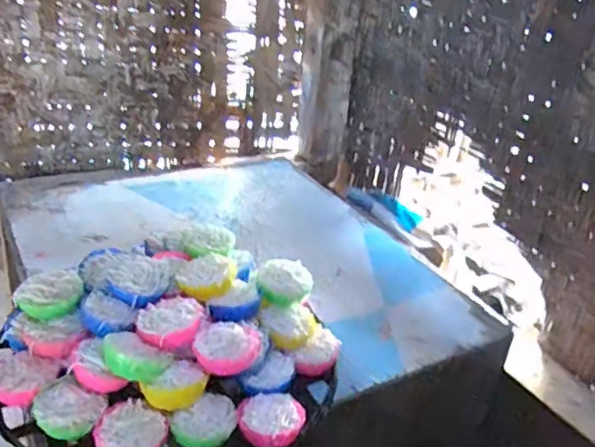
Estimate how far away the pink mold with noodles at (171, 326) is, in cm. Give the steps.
Edge pixels: (136, 318), (205, 318)
Actual size ≈ 6.5 cm
Size in the image = 205 − 136 = 69 px
Focal length ≈ 560 px
Distance from the camera = focal length × actual size / size in the image = 560 × 6.5 / 69 = 52.8 cm
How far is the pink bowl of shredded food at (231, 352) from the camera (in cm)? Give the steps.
Edge pixels: (191, 348), (261, 348)
Actual size ≈ 6.6 cm
Size in the image = 261 − 191 = 70 px
Distance from the camera = focal length × actual size / size in the image = 560 × 6.6 / 70 = 52.8 cm
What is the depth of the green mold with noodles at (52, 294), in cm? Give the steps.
Edge pixels: (14, 304), (83, 286)
Actual size ≈ 7.1 cm
Size in the image = √((83 − 14)² + (304 − 286)²) = 71 px
Distance from the camera = focal length × actual size / size in the image = 560 × 7.1 / 71 = 56.0 cm
